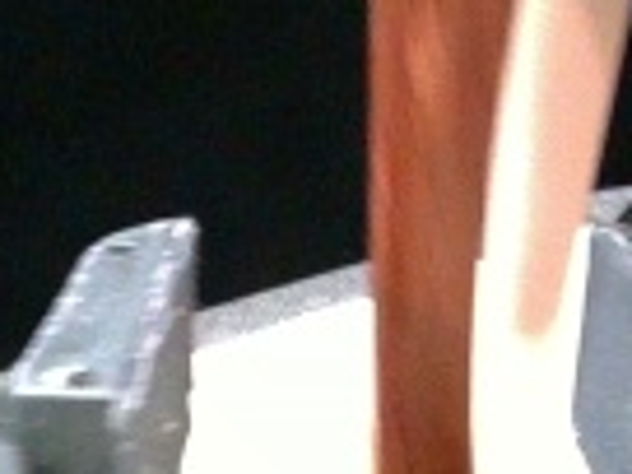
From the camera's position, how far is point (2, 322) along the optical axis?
3.994ft

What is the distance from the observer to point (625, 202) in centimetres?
150.8

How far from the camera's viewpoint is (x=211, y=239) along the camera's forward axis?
128.1 centimetres

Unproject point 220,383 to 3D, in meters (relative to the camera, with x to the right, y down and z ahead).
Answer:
(-0.054, 0.082, 0.569)

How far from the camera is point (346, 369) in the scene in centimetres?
57.5

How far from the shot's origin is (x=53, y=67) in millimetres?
1086

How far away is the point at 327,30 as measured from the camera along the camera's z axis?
1203 millimetres

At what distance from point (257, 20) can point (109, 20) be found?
174 millimetres

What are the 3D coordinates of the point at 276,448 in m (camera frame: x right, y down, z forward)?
(-0.021, 0.110, 0.527)

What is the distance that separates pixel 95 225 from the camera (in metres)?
1.202

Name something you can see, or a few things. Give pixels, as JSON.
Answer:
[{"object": "reddish-brown handle", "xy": [453, 225]}]

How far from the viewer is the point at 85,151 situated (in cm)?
115.0
